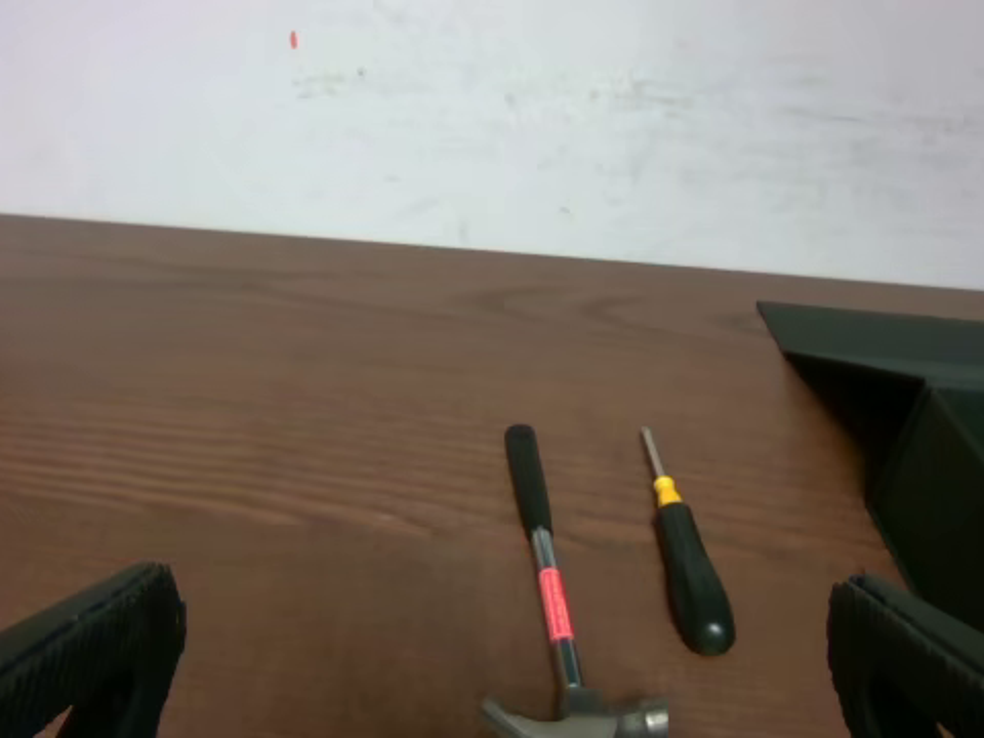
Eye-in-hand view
> Give the horizontal offset in the image from the fingertips to the screwdriver @ x=698, y=597. In millimetres, please.
80 mm to the right
> how far till the fingertips are even with the screwdriver @ x=698, y=597
In millimetres, please.
138 mm
